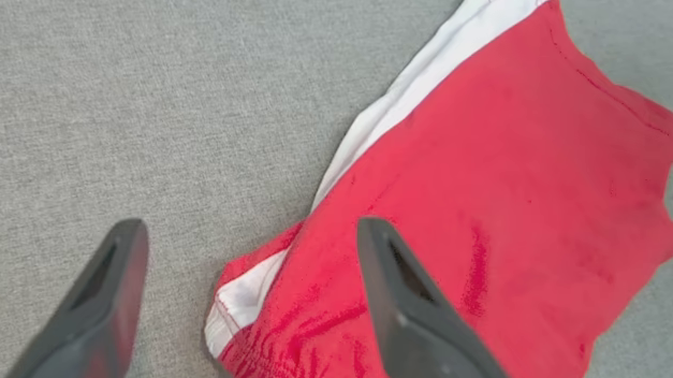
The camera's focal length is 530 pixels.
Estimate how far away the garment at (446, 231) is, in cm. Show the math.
Physical span ≈ 16.0 cm
Endpoints: (342, 140), (588, 356)
Span in the image = √((588 - 342)² + (356 - 140)²) = 327 px
Depth = focal length · physical span / span in the image = 530 · 16.0 / 327 = 25.9 cm
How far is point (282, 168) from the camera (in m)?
0.27
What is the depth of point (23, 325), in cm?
20.9
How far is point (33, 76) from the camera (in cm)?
25.0
